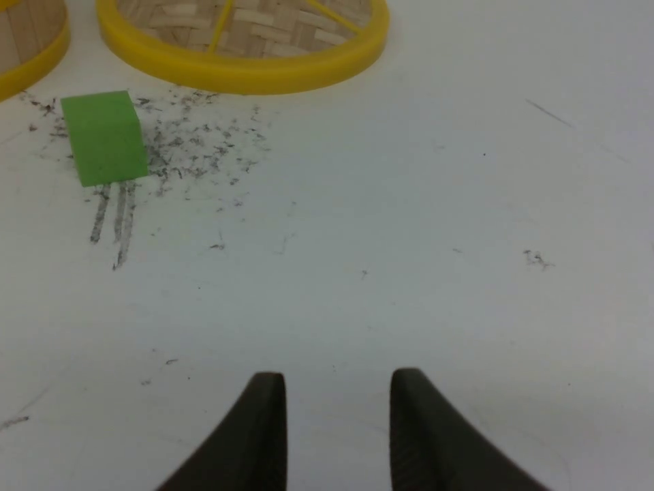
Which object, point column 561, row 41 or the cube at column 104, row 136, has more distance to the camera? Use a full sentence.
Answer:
Between the cube at column 104, row 136 and point column 561, row 41, the one that lies farther from the camera is point column 561, row 41.
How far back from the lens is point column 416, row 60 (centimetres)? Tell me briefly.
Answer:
The depth of point column 416, row 60 is 47.3 centimetres.
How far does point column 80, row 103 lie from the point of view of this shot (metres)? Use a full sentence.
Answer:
The distance between the lens and point column 80, row 103 is 0.323 metres.
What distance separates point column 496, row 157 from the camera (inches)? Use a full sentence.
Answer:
In camera coordinates, point column 496, row 157 has a depth of 15.1 inches.
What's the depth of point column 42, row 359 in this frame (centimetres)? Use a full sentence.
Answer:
Relative to the camera, point column 42, row 359 sits at a depth of 24.7 centimetres.
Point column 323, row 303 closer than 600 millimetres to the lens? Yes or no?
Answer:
yes
